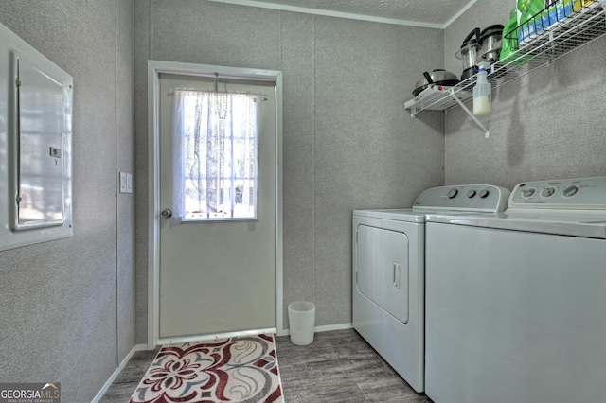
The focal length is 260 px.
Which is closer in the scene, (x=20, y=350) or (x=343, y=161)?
(x=20, y=350)

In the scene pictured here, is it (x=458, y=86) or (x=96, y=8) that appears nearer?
(x=96, y=8)

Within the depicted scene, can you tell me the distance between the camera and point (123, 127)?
159cm

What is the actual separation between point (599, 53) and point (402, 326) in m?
1.61

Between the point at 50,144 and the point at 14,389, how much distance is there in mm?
817

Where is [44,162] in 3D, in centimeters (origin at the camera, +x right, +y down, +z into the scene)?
(-92, -14, 93)

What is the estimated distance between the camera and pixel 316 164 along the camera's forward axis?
2.00 m

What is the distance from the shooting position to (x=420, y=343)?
1311 millimetres

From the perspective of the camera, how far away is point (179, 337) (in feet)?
6.15

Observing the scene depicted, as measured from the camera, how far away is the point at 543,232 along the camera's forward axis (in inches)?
31.9

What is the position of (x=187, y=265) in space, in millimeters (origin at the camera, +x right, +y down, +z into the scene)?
(-839, 462, 1884)

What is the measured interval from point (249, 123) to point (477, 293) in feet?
5.60

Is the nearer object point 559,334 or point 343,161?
point 559,334

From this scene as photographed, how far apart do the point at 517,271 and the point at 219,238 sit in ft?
5.58

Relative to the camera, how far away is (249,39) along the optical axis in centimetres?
189

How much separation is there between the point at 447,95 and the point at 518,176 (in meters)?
0.70

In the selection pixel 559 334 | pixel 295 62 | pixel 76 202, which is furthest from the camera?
pixel 295 62

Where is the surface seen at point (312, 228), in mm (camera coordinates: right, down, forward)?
(76, 207, 1997)

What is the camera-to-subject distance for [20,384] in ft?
2.75

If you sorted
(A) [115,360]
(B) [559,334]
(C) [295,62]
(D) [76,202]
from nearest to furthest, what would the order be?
(B) [559,334] < (D) [76,202] < (A) [115,360] < (C) [295,62]

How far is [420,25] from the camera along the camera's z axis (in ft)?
7.02

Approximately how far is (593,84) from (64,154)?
235cm

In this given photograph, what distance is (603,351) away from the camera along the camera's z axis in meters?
0.67
